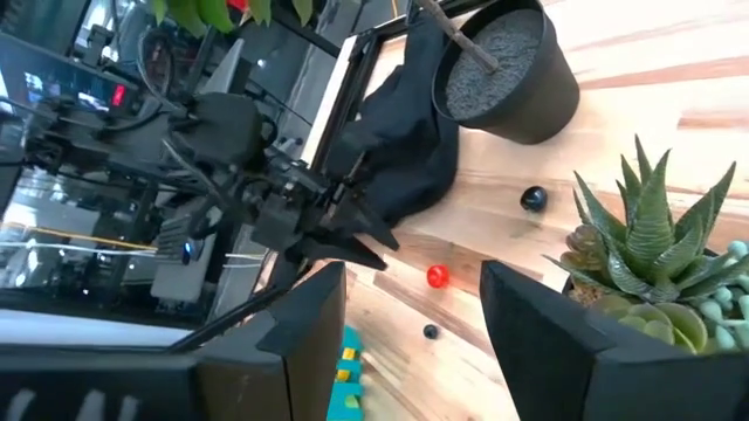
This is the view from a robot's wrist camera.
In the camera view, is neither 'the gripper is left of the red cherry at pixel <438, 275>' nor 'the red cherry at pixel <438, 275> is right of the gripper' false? yes
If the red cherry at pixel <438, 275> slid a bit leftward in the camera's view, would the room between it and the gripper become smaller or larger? smaller
